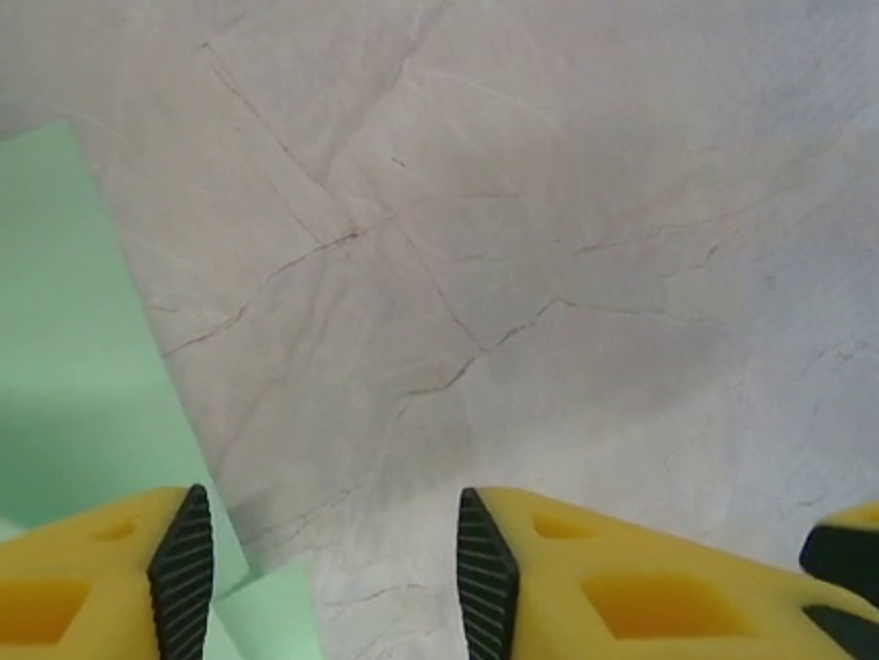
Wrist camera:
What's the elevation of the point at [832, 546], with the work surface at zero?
It's 2.8 inches up.
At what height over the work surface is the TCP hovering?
The tips are 3.2 inches up.
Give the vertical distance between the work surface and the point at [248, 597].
Its height is 0.0 inches.
